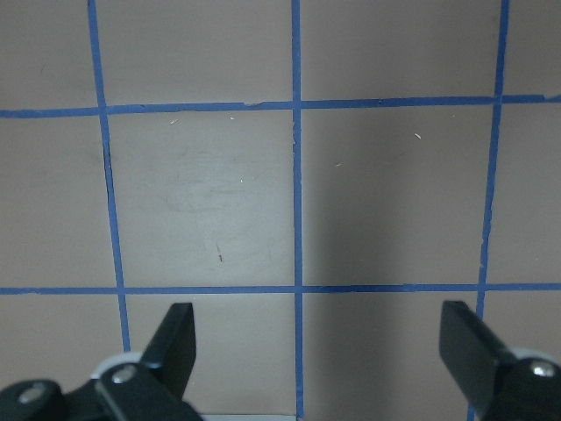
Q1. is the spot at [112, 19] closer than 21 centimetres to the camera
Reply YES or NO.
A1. NO

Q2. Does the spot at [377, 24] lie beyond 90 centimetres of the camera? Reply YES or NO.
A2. NO

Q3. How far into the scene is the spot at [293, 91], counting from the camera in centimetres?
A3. about 49.7 centimetres

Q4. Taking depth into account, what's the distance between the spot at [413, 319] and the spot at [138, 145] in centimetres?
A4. about 42.6 centimetres

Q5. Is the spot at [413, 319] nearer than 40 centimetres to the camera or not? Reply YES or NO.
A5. NO

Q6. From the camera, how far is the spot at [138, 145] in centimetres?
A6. about 51.6 centimetres

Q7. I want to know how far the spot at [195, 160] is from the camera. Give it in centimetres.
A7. about 51.8 centimetres

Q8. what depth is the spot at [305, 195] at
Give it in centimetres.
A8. about 52.3 centimetres

